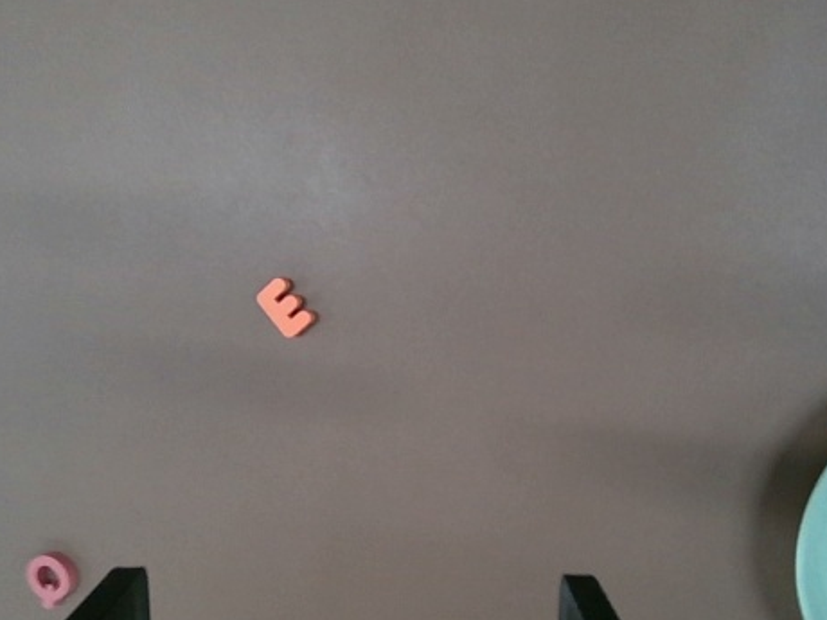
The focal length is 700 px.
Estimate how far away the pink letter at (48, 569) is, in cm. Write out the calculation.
Real size ~ 3.4 cm
Endpoints: (37, 555), (67, 595)
Size in pixels = sqrt((67 - 37)**2 + (595 - 555)**2) = 50 px
Depth = focal length * real size / size in pixels = 700 * 3.4 / 50 = 47.6 cm
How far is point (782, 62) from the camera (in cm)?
32.5
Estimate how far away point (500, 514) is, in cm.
39.2
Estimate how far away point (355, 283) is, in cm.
39.0
